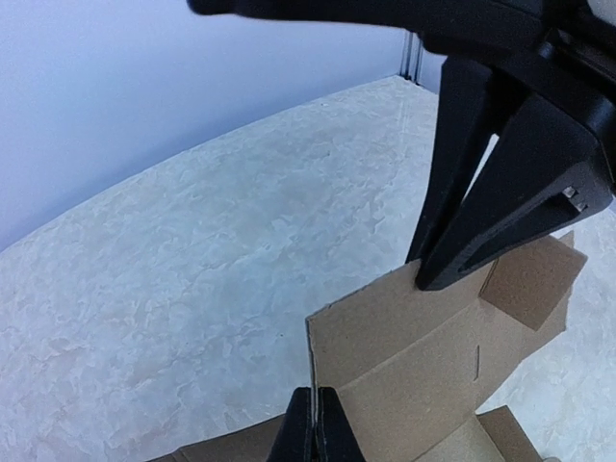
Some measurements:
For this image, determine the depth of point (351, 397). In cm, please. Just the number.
12.8
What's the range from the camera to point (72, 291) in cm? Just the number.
30.1
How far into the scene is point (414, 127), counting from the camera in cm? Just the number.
47.6
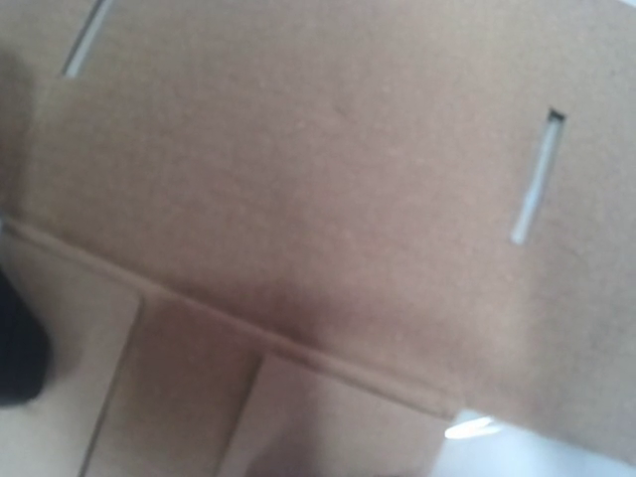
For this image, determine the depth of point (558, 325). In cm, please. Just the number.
8.9
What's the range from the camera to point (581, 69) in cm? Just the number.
9.4
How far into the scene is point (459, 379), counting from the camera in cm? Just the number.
8.8
